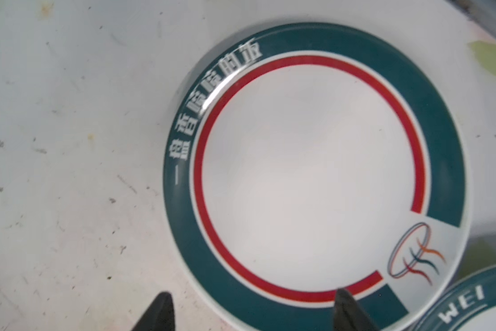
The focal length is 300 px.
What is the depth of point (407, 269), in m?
0.18
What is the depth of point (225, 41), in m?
0.21
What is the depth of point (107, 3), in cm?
22.8
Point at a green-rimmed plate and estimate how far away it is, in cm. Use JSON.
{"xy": [314, 161], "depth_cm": 19.9}
